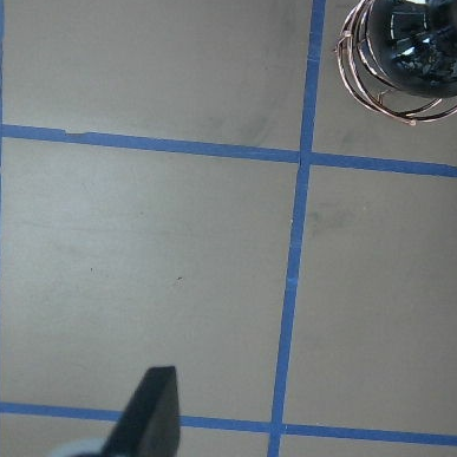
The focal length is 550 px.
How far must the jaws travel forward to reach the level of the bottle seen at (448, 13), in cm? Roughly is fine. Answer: Roughly 8 cm.
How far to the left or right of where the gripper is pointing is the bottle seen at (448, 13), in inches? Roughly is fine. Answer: From here, 2 in to the right.
